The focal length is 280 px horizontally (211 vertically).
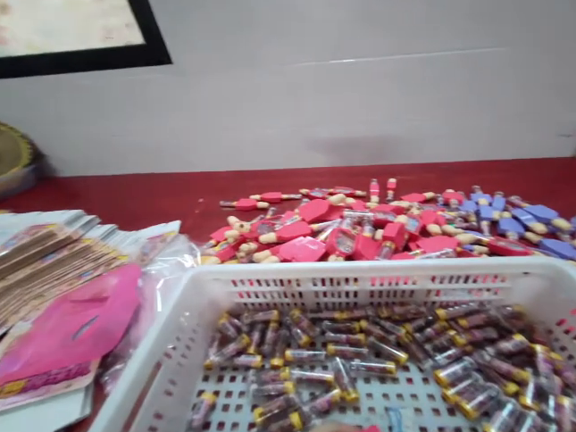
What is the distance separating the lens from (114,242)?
0.88 m

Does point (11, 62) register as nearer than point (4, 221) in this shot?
No

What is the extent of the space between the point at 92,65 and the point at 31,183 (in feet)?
2.77

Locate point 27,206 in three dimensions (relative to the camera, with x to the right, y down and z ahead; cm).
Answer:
(-115.8, -6.7, 132.9)

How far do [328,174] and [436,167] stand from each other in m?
0.42

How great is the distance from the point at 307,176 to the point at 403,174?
1.218ft

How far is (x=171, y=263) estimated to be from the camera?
0.68m

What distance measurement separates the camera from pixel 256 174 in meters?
1.25

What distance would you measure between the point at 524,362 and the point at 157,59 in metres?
1.35

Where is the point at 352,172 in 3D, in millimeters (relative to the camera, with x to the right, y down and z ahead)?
(266, -238, 1120)

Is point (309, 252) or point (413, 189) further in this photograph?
point (413, 189)

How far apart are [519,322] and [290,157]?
1.53 metres

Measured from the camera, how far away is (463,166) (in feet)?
3.33

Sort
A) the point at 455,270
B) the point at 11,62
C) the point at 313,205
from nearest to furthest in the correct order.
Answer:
the point at 455,270 → the point at 313,205 → the point at 11,62

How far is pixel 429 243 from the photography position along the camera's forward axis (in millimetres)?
572

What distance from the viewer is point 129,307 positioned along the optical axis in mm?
620

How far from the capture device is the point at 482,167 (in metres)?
0.99

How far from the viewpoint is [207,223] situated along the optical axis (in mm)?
918

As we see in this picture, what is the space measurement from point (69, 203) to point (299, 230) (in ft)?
3.82

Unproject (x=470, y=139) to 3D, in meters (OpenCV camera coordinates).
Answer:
(0.864, -0.477, 1.232)

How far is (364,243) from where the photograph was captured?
1.830 ft

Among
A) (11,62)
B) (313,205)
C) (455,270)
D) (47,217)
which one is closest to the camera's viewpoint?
(455,270)
